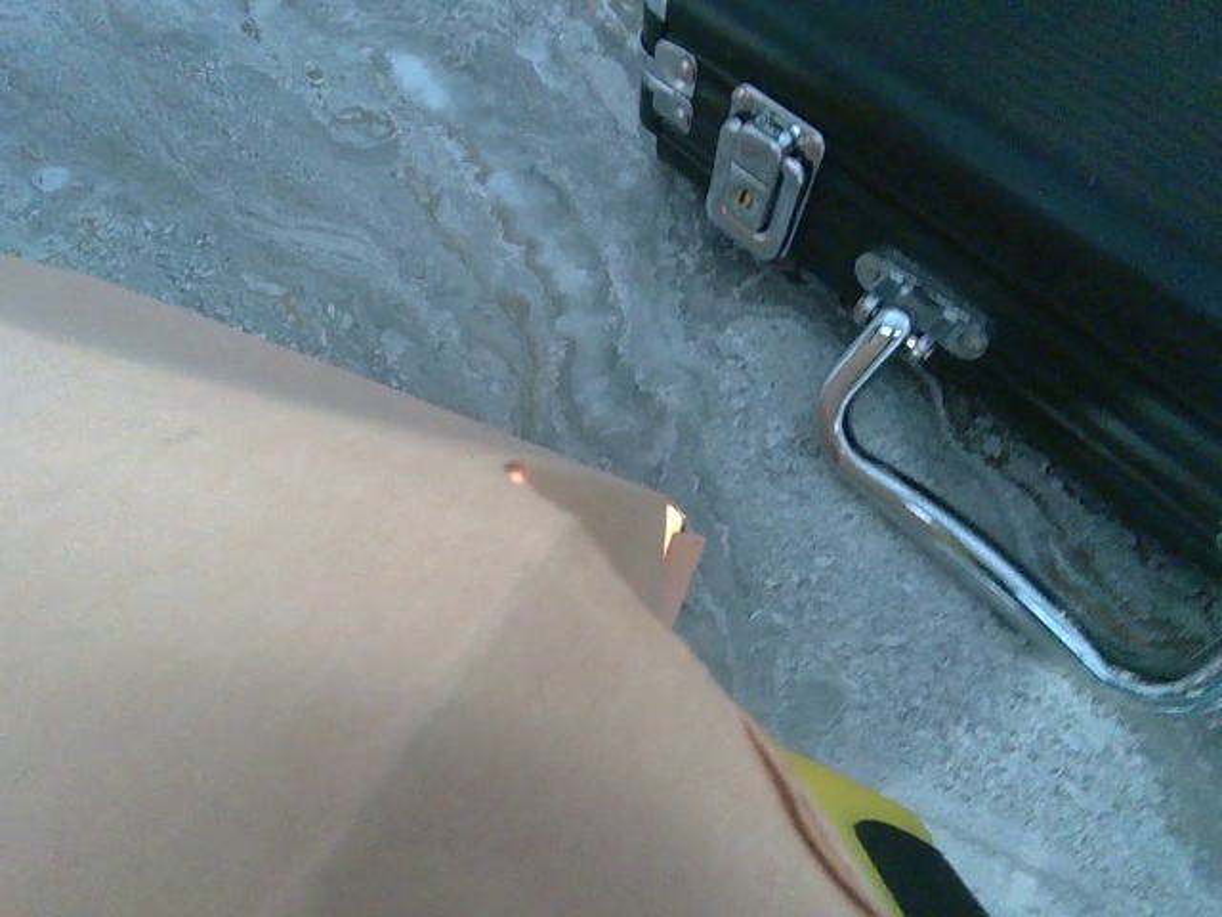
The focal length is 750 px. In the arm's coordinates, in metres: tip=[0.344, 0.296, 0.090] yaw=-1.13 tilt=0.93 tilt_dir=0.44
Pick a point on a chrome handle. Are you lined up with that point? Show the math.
Chrome handle: pixel (955, 535)
Where the gripper would land if it went straight down: (623, 785)
Gap right in the picture ≈ 0.075 m
Gap up in the picture ≈ 0.050 m
Picture right, in the arm's axes = (cos(yaw), sin(yaw)) = (cos(-1.13), sin(-1.13)) = (0.427, -0.904)
Picture up, in the arm's axes = (-sin(yaw), cos(yaw)) = (0.904, 0.427)
Move = gap right × picture right + gap up × picture up = 0.075 × (0.427, -0.904) + 0.050 × (0.904, 0.427) = (0.077, -0.046) m
New position = tip + move = (0.344, 0.296) + (0.077, -0.046) = (0.421, 0.250) m
Distance to move = √(0.077² + (-0.046)²) = 0.090 m
Lined up (within 0.02 m)? 0.090 ≥ 0.02, so no
